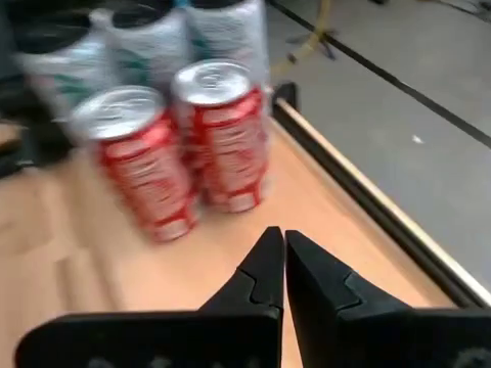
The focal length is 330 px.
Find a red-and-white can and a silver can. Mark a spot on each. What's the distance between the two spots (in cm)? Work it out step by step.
Red-and-white can: at (124, 123), depth ≈ 20.4 cm
Silver can: at (60, 44), depth ≈ 20.6 cm
Difference across the image ≈ 6.5 cm
Depth difference = 20.6 − 20.4 = 0.2 cm
Total distance = √(difference across the image² + depth difference²) = √(6.5² + 0.2²) = 6.5 cm
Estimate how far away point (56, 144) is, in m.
0.572
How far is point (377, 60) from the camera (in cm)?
212.3
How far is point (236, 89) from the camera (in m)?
0.217
